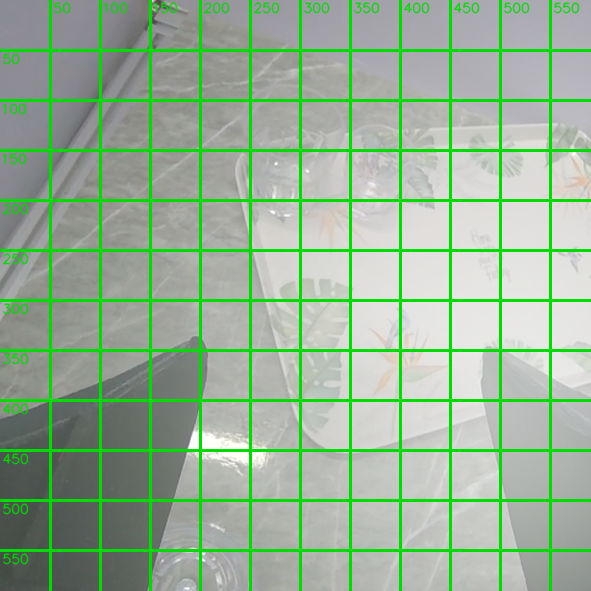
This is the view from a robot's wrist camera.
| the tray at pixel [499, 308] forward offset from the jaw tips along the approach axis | 212 millimetres |
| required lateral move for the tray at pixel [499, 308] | Right |
